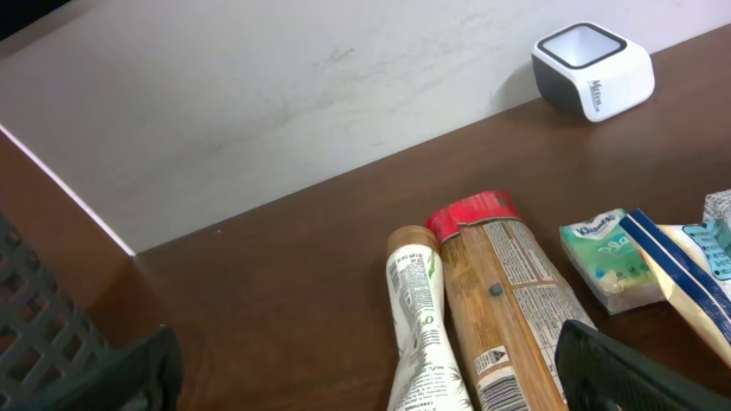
distance camera the spot at pixel 329,123

611 mm

the depth at the spot at pixel 447,201?

451 mm

distance the spot at pixel 302,389 and the spot at pixel 329,123

411 mm

How far is the spot at pixel 42,194 from me, looking through this camera?

650 mm

The spot at pixel 82,77 — depth?

585 mm

The spot at pixel 596,254 — depth?

268 mm

Tell me the distance between the camera and the spot at pixel 583,312.

239 mm

If you measured straight from the spot at pixel 447,201 to the spot at pixel 42,194 with a ruler, what would you get?

672 mm

